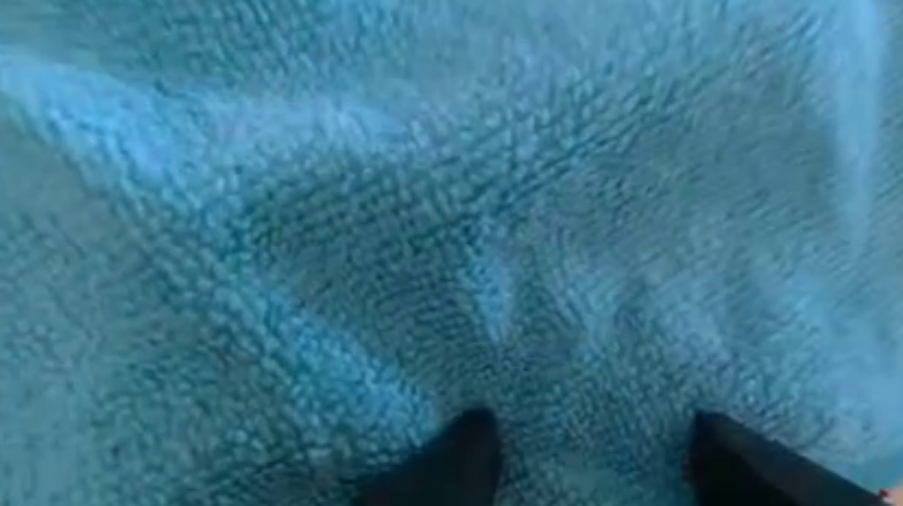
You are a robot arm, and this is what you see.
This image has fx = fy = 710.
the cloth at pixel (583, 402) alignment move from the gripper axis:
3 millimeters to the left; 8 millimeters up
